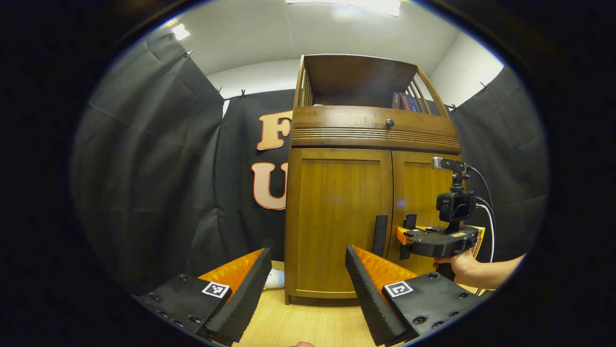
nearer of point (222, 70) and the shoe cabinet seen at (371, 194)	the shoe cabinet seen at (371, 194)
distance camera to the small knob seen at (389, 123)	15 inches
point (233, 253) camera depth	34 inches
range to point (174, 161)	25 inches
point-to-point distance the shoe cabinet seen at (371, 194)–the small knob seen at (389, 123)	9 inches
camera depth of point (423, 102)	21 inches
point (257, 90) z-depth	46 inches
